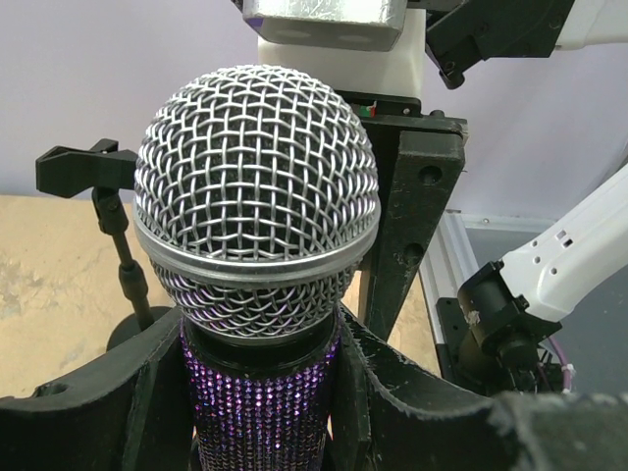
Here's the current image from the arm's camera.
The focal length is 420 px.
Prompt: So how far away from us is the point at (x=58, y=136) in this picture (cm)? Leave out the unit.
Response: 64.3

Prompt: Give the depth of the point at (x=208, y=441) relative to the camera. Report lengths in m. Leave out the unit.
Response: 0.110

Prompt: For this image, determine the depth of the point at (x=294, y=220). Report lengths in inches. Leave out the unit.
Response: 2.9

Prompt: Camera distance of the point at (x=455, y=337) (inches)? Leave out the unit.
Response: 21.3

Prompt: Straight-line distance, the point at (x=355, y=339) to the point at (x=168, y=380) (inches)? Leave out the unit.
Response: 1.8

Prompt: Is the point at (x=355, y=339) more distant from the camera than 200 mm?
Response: No.

